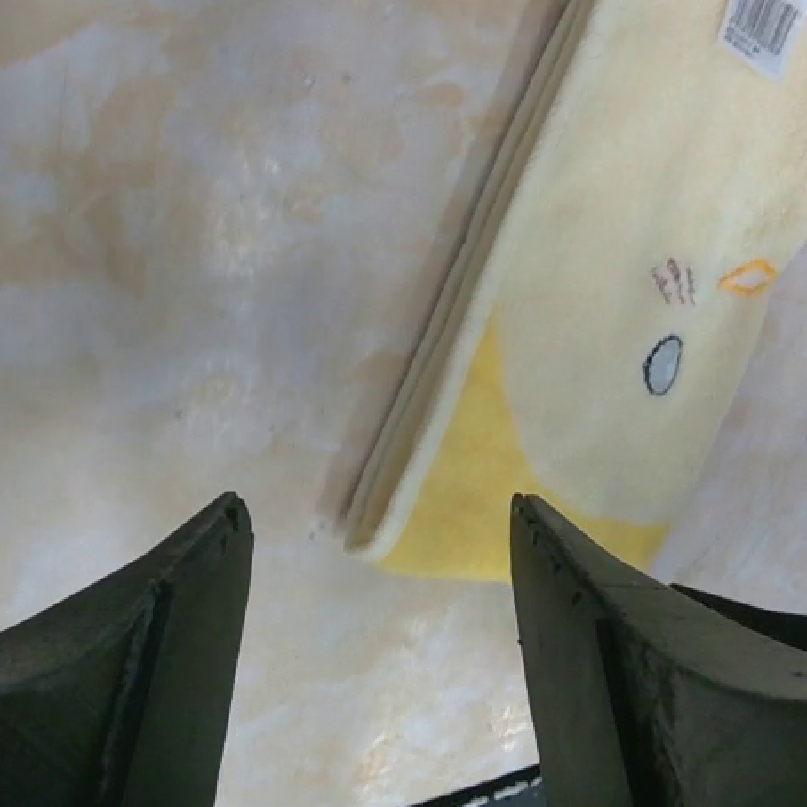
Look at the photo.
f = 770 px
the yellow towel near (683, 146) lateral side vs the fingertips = right
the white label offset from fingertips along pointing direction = 14 centimetres
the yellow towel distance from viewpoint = 22 centimetres
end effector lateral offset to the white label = 11 centimetres to the right
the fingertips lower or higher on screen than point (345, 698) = higher
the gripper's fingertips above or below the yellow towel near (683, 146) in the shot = below
